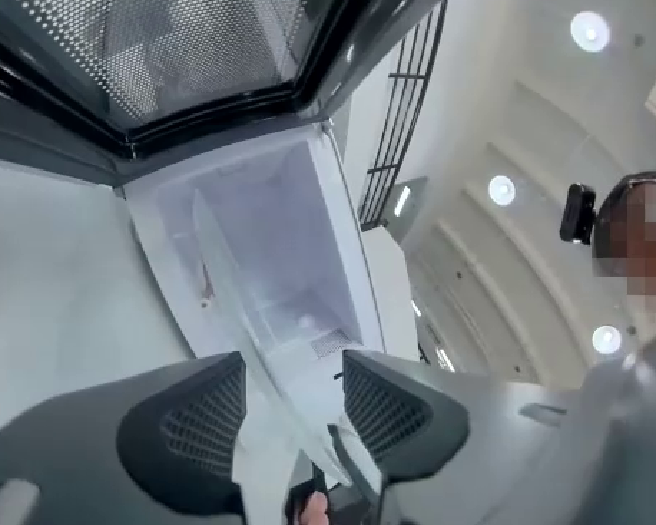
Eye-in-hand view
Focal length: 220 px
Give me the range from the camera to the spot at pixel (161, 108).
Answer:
10.9 cm
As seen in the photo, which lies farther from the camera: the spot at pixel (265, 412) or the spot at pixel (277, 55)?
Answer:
the spot at pixel (265, 412)
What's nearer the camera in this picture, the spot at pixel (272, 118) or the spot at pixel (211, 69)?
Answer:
the spot at pixel (211, 69)
